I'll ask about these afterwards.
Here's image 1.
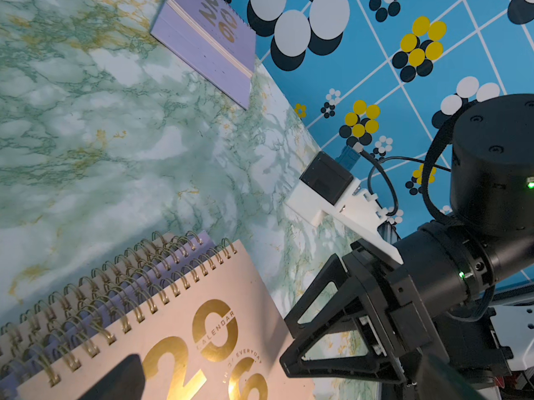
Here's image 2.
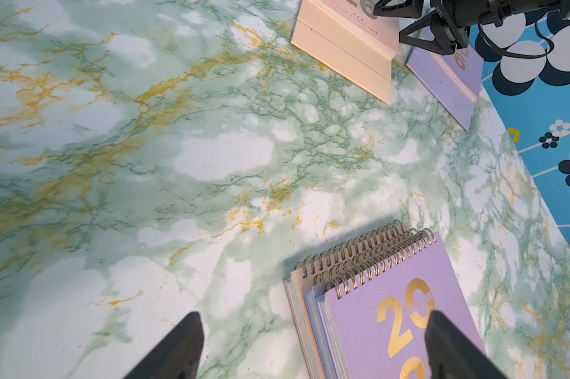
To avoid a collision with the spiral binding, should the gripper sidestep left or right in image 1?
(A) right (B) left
A
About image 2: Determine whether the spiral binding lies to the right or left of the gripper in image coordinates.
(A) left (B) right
B
